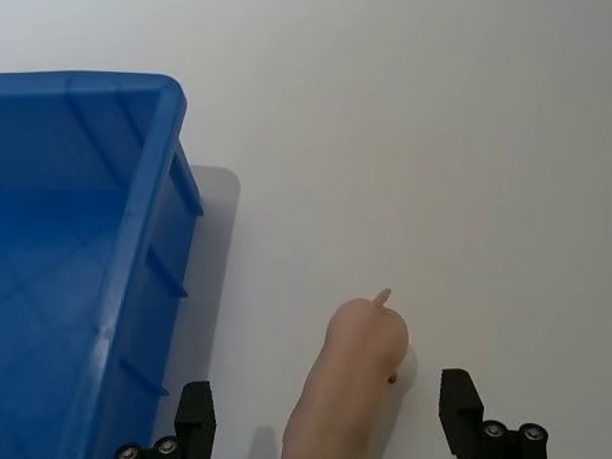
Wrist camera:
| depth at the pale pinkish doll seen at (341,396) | 0.182 meters |
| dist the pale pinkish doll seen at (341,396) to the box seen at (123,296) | 0.082 meters |
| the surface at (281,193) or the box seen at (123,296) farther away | The surface at (281,193) |
